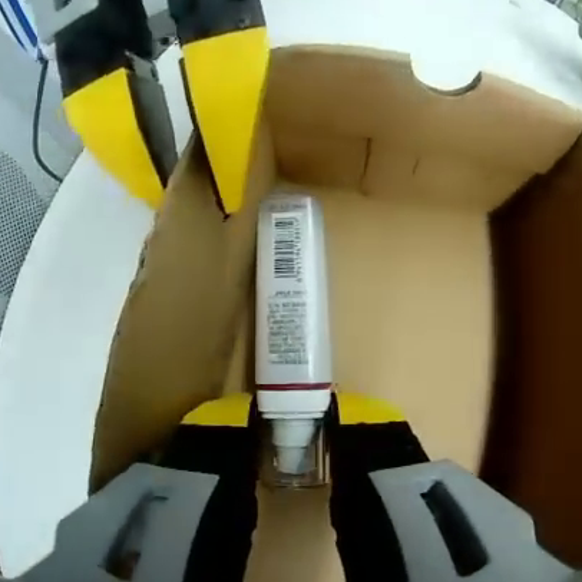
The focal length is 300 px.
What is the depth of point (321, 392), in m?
0.101
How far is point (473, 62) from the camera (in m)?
0.235
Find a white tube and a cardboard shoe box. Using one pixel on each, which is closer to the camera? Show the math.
White tube: at (294, 380), depth ≈ 10.2 cm
Cardboard shoe box: at (505, 284), depth ≈ 13.4 cm
Comparison: 10.2 < 13.4
Closer to the camera: white tube
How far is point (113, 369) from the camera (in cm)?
5.8
